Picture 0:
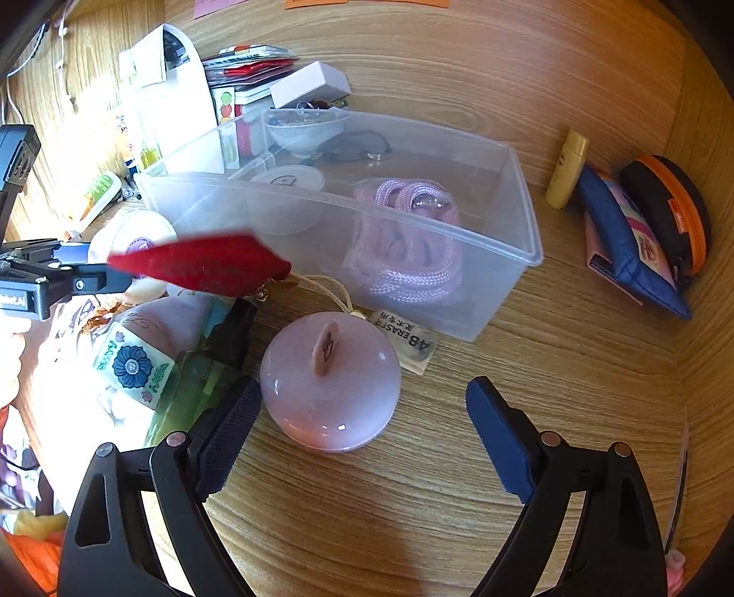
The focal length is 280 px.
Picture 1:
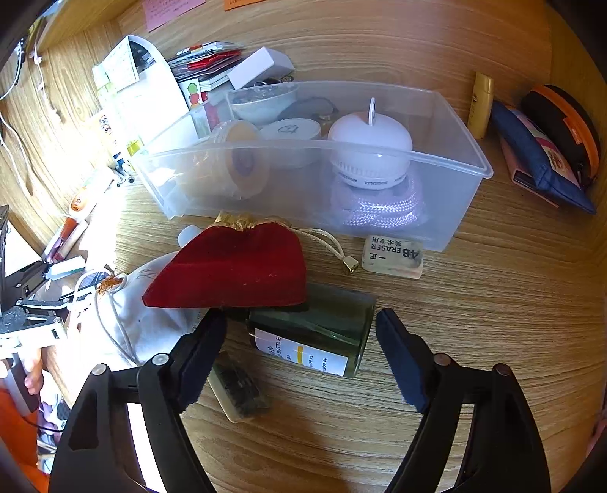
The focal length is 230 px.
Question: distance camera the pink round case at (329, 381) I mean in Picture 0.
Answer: roughly 103 mm

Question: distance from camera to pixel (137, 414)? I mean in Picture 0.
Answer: roughly 118 mm

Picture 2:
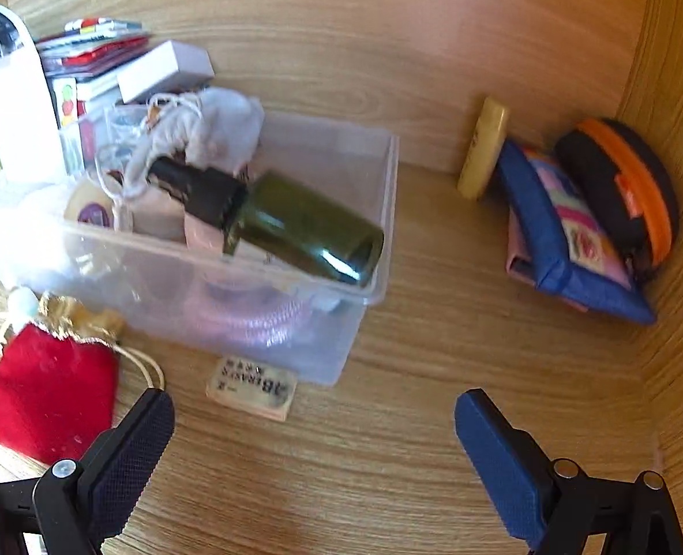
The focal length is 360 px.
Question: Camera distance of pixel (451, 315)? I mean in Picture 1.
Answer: roughly 117 mm

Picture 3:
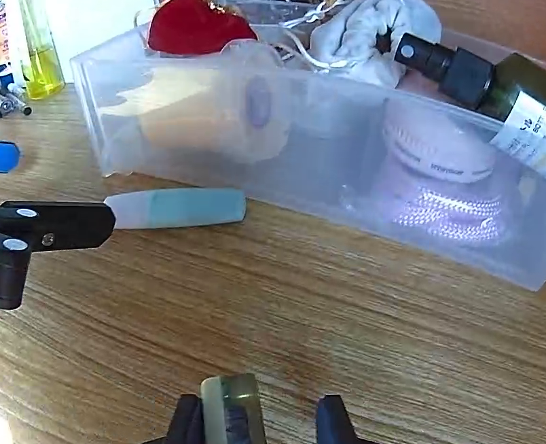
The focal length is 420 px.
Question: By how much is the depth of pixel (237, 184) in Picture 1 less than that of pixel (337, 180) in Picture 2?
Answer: 111 mm

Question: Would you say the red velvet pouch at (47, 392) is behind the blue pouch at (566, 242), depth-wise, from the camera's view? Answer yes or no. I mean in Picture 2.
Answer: no

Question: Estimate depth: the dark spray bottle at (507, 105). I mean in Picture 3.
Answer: roughly 132 mm

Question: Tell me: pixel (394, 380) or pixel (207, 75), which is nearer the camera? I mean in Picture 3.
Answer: pixel (394, 380)

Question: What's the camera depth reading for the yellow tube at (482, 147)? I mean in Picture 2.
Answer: roughly 289 mm

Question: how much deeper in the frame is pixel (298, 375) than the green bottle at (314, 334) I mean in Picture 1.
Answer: roughly 22 mm

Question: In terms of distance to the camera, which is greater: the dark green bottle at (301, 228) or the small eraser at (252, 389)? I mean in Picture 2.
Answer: the small eraser

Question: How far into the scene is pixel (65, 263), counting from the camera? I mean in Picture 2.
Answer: roughly 143 mm

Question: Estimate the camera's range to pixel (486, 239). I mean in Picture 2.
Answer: roughly 288 mm

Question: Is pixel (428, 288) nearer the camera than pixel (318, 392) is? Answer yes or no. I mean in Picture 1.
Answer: no

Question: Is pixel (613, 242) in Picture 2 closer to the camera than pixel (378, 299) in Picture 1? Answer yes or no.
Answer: no

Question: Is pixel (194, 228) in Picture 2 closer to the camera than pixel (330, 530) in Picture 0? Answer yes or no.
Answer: no

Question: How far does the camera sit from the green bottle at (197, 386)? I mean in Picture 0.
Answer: roughly 104 mm

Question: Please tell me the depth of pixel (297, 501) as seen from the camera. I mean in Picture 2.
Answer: roughly 129 mm

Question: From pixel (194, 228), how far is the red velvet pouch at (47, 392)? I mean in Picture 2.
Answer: roughly 113 mm

